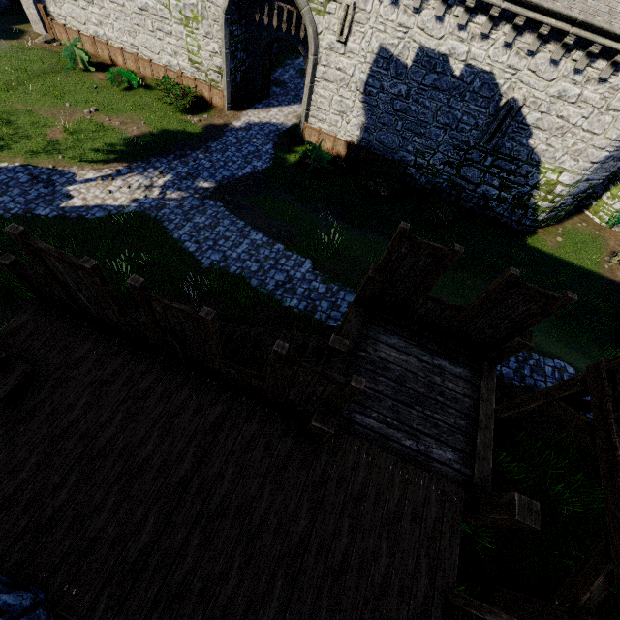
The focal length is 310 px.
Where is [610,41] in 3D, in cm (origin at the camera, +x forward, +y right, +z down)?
(1142, 1108, -990)

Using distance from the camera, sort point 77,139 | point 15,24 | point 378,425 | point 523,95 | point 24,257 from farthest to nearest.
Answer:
1. point 15,24
2. point 77,139
3. point 523,95
4. point 24,257
5. point 378,425

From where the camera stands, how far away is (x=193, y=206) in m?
14.4

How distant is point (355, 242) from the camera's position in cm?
1330

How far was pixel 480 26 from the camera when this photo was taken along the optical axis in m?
12.6

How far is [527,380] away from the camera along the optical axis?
31.0 ft

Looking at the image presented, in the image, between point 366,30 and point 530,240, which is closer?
point 366,30

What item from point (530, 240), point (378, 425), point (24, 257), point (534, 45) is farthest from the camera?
point (530, 240)

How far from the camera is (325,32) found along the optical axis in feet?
48.0

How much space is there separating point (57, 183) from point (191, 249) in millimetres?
7165

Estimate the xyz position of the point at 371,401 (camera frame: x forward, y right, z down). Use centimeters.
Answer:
(580, 115, 171)

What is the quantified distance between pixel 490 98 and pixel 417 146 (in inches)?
147

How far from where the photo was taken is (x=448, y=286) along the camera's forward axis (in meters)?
13.2

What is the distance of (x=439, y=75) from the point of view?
14289 millimetres

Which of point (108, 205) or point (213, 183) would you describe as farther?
point (213, 183)

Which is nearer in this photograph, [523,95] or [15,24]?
[523,95]

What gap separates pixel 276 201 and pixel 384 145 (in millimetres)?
7424

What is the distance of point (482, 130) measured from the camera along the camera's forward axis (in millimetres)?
15266

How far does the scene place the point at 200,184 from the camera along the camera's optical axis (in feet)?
50.4

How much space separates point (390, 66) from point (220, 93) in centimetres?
1011

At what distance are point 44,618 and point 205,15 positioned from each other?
22.5 meters

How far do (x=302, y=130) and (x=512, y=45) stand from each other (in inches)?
410

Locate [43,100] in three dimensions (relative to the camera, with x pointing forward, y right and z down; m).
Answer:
(16.59, -14.29, -11.23)
